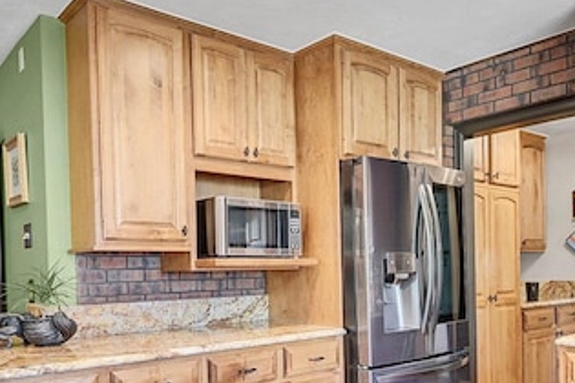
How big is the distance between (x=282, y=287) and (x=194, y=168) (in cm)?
95

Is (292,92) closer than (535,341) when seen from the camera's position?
Yes

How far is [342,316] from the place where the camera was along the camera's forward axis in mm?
2973

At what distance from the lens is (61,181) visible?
2809 millimetres

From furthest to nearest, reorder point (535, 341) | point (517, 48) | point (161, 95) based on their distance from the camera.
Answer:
point (535, 341), point (517, 48), point (161, 95)

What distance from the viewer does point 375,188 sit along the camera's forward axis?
2.97 metres

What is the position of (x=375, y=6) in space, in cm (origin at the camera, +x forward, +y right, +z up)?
(282, 42, 87)

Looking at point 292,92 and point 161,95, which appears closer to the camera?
point 161,95

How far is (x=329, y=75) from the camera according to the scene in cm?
321

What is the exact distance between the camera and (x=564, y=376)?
2329mm

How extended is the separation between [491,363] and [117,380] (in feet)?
9.57

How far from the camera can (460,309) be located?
131 inches

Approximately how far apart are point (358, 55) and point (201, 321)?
177 cm

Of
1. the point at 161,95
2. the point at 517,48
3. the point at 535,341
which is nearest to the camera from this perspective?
the point at 161,95

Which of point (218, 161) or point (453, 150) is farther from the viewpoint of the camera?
point (453, 150)

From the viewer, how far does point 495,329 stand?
409 centimetres

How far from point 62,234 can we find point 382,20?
1923 millimetres

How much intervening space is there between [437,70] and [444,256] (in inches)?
49.2

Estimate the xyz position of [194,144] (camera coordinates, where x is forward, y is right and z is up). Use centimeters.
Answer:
(293, -47, 22)

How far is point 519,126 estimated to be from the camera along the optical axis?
3542 millimetres

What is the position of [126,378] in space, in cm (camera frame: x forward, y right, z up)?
(216, -63, -74)

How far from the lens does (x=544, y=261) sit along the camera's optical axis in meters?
5.46

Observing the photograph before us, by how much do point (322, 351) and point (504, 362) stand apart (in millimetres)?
2001
